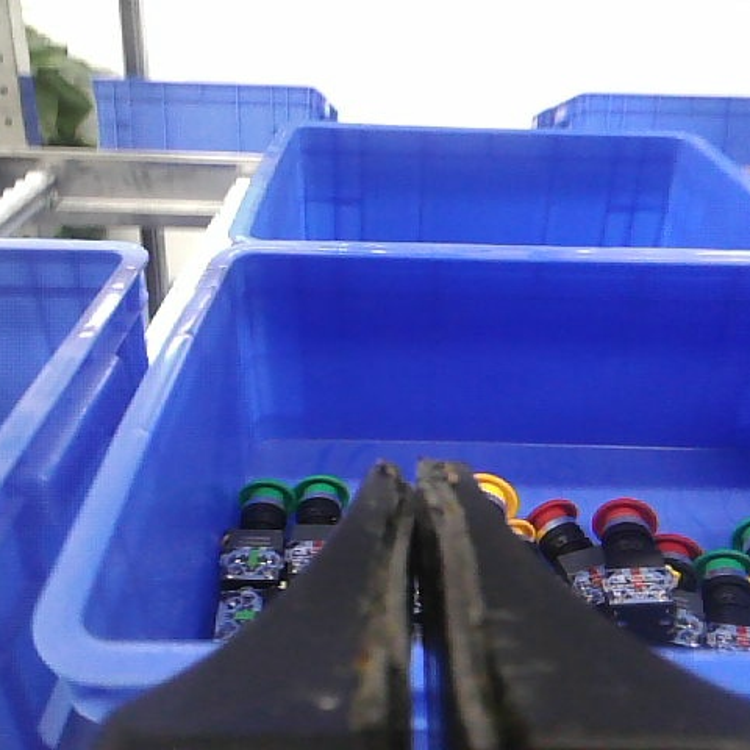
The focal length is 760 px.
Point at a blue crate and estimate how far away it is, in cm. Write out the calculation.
Position in the image: (141, 113)
Endpoints: (97, 113), (336, 118)
Span in the image = sqrt((336 - 97)^2 + (118 - 113)^2) = 239 px
True span: about 46.9 cm
Distance from the camera = focal length * true span / span in the image = 760 * 46.9 / 239 = 149.1 cm
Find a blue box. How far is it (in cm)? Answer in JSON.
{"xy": [333, 186], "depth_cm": 81.9}
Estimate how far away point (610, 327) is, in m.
0.537
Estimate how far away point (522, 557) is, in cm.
9.1
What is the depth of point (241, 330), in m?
0.515
